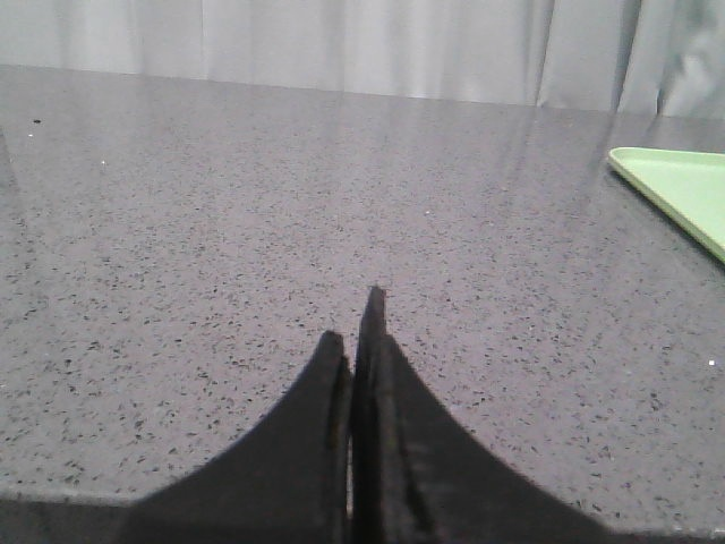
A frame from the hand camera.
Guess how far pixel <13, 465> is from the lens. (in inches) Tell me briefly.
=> Looks like 7.1 in.
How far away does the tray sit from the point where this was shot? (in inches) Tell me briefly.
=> 17.8 in.
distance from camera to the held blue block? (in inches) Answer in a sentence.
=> No held blue block in view, so I can't say.
